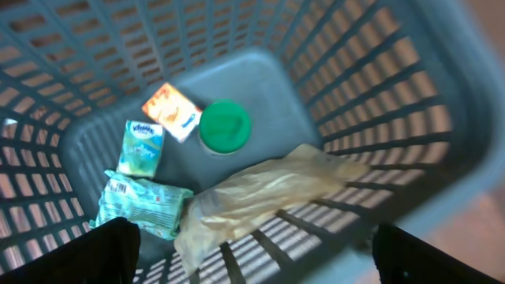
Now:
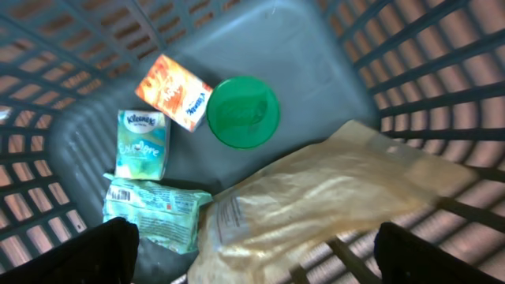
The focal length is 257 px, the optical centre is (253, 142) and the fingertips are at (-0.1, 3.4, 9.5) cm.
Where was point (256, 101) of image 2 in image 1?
[234, 119]
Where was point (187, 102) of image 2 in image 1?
[181, 119]
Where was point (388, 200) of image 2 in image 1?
[320, 185]
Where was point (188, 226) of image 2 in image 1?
[173, 214]
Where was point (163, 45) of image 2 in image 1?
[167, 76]
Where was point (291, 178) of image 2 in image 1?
[256, 177]
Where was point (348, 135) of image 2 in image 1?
[300, 153]
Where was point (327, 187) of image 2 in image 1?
[282, 180]
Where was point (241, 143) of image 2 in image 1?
[221, 147]
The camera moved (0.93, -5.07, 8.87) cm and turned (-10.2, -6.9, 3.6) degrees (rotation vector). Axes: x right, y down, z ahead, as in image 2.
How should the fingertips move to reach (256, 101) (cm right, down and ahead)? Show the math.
In image 1: (234, 119)
Lens distortion: small
With the camera's turn undone = (234, 119) rotated by (10.2, 6.9, -3.6) degrees = (262, 72)
Shift in y = 72 - 101 = -29 px
Pixels from centre = 72 - 142 = -70 px
Depth = (focal length * move down - pixels from centre * move ahead) / shift = (257 * (-5.07) - (-70) * 8.87) / (-29) = (-1302.99 - (-620.9)) / (-29) = -682.09 / (-29) = 23.5 cm
Right of the camera = (x - centre x) * depth / focal length = (256 - 253) * 23.5 / 257 = 0.3 cm
Down from the camera = (y - centre y) * depth / focal length = (101 - 142) * 23.5 / 257 = -3.7 cm
Offset = (right, down, depth) - fingertips = (0.3, -3.7, 23.5) - (-0.1, 3.4, 9.5) = (0.4, -7.1, 14.0) cm
Between the fingers? no
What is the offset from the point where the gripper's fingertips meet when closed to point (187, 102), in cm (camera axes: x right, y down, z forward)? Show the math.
In image 1: (181, 119)
Lens distortion: small
With the camera's turn undone = (181, 119) rotated by (10.2, 6.9, -3.6) degrees = (209, 77)
Shift in y = 77 - 102 = -25 px
Pixels from centre = 77 - 142 = -65 px
Depth = (focal length * move down - pixels from centre * move ahead) / shift = (257 * (-5.07) - (-65) * 8.87) / (-25) = (-1302.99 - (-576.55)) / (-25) = -726.44 / (-25) = 29.1 cm
Right of the camera = (x - centre x) * depth / focal length = (187 - 253) * 29.1 / 257 = -7.5 cm
Down from the camera = (y - centre y) * depth / focal length = (102 - 142) * 29.1 / 257 = -4.5 cm
Offset = (right, down, depth) - fingertips = (-7.5, -4.5, 29.1) - (-0.1, 3.4, 9.5) = (-7.4, -7.9, 19.6) cm
Between the fingers? no
